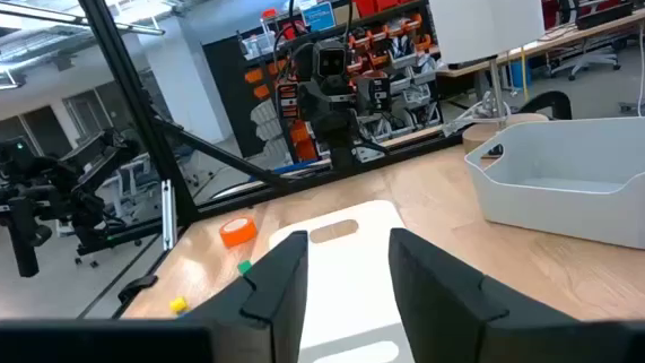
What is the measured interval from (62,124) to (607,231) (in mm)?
5601

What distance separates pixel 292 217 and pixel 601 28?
7.964ft

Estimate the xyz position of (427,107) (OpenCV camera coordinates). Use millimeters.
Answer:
(665, -466, 2336)

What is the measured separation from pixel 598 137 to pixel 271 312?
0.504 m

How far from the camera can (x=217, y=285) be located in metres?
0.506

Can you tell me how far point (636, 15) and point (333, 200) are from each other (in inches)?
98.57

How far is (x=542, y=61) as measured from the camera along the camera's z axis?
4.489 meters

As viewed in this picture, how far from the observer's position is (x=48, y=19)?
3.752m

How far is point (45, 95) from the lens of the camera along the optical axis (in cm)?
447.4

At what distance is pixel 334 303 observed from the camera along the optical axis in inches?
14.77

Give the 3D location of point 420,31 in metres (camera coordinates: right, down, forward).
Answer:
(0.601, -0.922, 2.251)

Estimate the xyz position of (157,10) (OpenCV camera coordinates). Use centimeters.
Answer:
(-217.5, -224.7, 471.7)

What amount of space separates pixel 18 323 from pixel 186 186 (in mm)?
796

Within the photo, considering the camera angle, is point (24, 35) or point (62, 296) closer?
point (62, 296)

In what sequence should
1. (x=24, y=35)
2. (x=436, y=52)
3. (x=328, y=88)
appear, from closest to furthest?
(x=328, y=88) → (x=436, y=52) → (x=24, y=35)

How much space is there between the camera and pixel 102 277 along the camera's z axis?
258.0 centimetres

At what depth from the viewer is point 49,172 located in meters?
0.728

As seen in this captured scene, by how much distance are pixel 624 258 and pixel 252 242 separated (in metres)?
0.478

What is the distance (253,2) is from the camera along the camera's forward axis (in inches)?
192.42

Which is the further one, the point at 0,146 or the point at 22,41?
the point at 22,41

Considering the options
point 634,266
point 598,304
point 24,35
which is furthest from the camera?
point 24,35

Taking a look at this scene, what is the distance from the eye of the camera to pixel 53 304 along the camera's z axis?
94.05 inches

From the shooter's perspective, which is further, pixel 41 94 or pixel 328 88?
pixel 41 94
